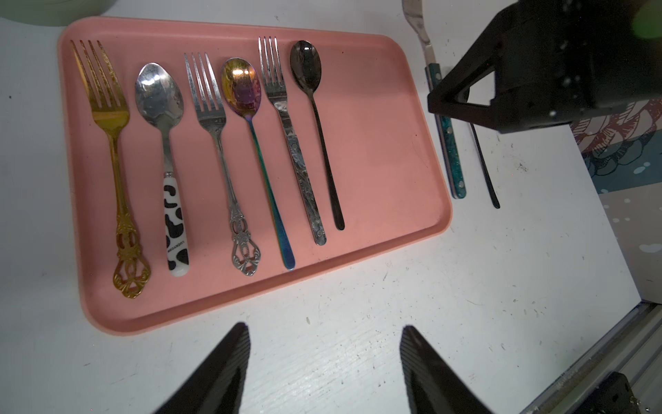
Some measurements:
Seen from the camera, the spot at 182,386 lies at a depth of 6.5 cm.
The vector from the spot at 202,308 to the spot at 518,268 has a length of 41.5 cm.
Comparing the spot at 202,308 and the spot at 341,133, the more distant object is the spot at 341,133.
The spot at 424,148 is at a depth of 32.8 cm.
Between the spot at 518,268 and the spot at 138,15, the greater distance from the camera belongs to the spot at 518,268.
In this image, the depth of the spot at 237,157 is roughly 24.1 cm.
As the crow flies, the spot at 182,386 to the spot at 237,157 is 20.6 cm.
